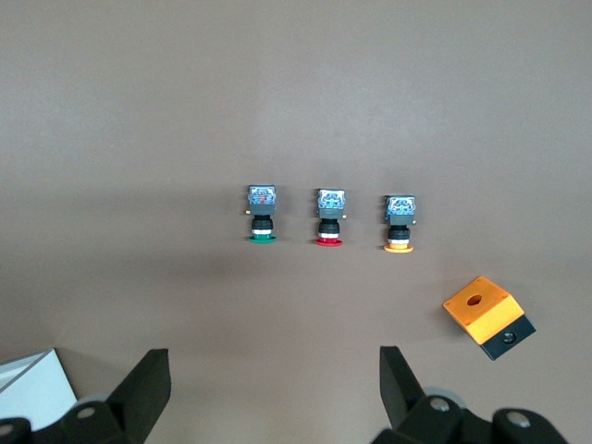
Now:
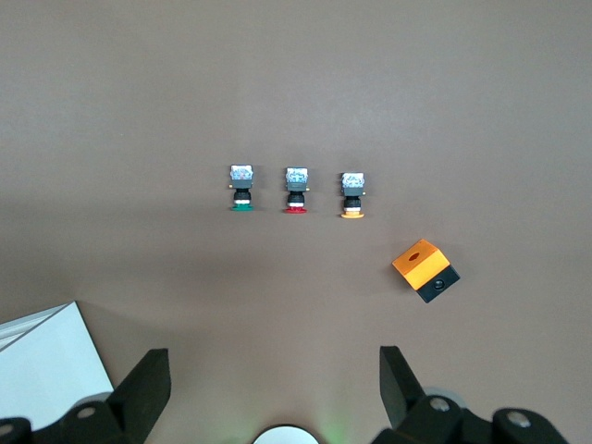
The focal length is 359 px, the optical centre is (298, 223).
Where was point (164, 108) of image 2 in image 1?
[165, 114]
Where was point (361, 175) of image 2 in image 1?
[411, 199]
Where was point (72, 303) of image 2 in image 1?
[51, 352]
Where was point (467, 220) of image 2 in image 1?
[537, 253]
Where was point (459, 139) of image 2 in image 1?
[532, 154]
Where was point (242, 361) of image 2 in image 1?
[259, 419]
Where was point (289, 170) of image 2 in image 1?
[322, 193]
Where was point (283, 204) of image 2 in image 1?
[312, 234]
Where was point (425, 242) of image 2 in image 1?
[485, 281]
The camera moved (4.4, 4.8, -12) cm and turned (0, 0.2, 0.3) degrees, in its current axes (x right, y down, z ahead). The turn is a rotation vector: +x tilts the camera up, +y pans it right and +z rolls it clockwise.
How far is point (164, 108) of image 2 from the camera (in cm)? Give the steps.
Same point in image 1: (165, 114)
Lens distortion: small
Corrected for the turn = (165, 114) rotated by (0, -0.2, -0.3) degrees = (163, 115)
Parallax in y = 115 - 108 = 7 px, too small to triangulate
Depth ~ 59.5 cm
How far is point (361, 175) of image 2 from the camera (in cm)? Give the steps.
Same point in image 1: (411, 199)
Lens distortion: small
Corrected for the turn = (411, 199) rotated by (0, -0.2, -0.3) degrees = (409, 198)
Parallax in x = 409 - 361 = 48 px
Pixels from centre = 409 - 298 = 111 px
Depth = (focal length * move right - pixels from centre * move ahead) / parallax = (359 * 4.4 - 111 * (-12)) / 48 = (1579.6 - (-1332)) / 48 = 2911.6 / 48 = 60.7 cm
